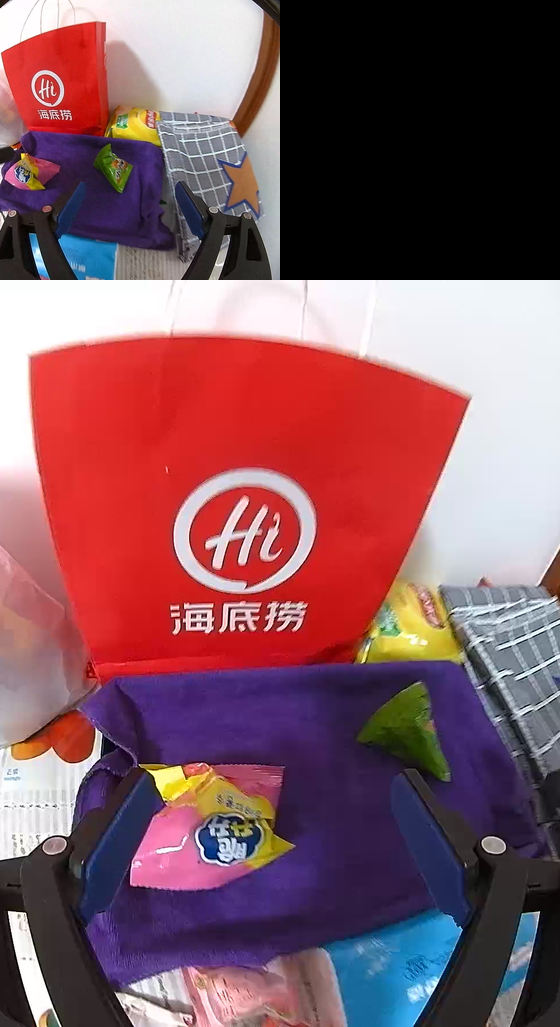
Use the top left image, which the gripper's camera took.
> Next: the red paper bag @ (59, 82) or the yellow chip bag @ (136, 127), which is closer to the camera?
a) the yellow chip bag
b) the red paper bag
b
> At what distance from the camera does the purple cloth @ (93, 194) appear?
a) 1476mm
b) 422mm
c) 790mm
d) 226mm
d
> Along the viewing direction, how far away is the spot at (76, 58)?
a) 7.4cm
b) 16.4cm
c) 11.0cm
b
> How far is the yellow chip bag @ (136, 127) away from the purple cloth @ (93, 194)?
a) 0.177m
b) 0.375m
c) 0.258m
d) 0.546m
a
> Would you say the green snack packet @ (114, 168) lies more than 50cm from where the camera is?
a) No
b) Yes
a
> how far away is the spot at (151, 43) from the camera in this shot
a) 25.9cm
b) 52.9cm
a
